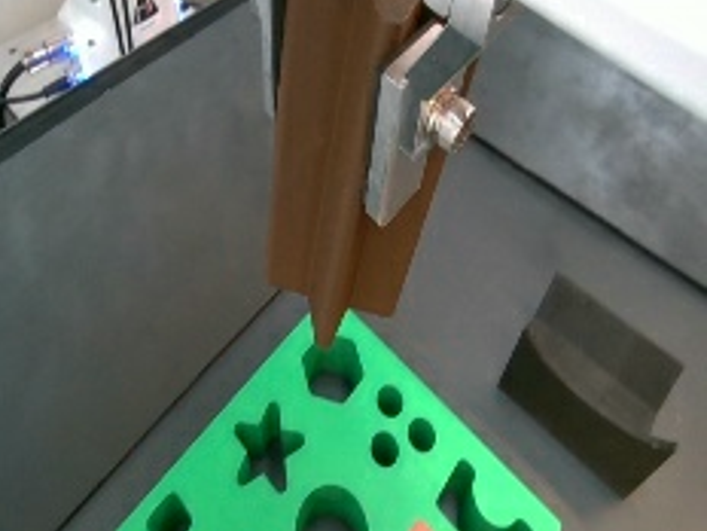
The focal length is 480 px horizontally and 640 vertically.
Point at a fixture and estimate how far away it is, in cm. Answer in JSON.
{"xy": [589, 370], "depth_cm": 45.3}
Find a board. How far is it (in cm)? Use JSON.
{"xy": [339, 502], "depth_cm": 36.9}
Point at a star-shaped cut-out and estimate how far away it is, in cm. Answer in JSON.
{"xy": [263, 444], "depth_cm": 40.4}
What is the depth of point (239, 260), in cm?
47.5
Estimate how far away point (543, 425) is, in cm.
42.9
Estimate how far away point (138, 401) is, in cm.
41.7
